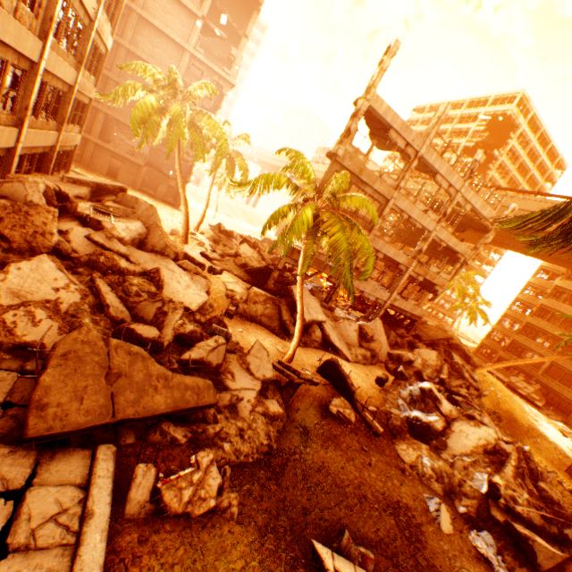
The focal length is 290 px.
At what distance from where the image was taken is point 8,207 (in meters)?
8.30

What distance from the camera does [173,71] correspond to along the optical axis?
16.7 meters

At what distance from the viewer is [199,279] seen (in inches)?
601

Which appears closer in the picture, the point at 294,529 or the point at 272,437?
the point at 294,529

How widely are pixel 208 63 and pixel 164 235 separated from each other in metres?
26.8

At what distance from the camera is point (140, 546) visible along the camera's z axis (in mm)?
4547

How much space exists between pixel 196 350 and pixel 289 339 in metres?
7.61

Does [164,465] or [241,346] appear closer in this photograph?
[164,465]

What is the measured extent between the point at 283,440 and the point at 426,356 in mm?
15328

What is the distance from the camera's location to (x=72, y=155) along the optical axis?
18922mm

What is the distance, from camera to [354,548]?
6.64 meters

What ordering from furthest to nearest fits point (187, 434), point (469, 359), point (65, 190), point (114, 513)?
1. point (469, 359)
2. point (65, 190)
3. point (187, 434)
4. point (114, 513)

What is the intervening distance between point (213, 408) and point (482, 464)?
10.9m

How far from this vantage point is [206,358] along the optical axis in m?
8.41

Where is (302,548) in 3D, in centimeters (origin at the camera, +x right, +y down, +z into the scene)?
(38, 606, 661)

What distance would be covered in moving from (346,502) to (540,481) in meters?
10.6

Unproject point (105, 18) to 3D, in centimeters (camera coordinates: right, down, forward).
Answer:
(-950, -1405, 1501)

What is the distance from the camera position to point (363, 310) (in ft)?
89.7

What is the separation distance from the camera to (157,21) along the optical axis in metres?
27.5

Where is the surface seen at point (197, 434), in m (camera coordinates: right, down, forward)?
(-2.20, 3.72, 7.16)

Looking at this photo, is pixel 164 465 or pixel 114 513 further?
pixel 164 465

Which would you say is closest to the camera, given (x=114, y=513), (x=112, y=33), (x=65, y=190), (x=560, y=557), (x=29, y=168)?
(x=114, y=513)

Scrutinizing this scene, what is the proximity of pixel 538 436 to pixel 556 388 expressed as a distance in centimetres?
1408
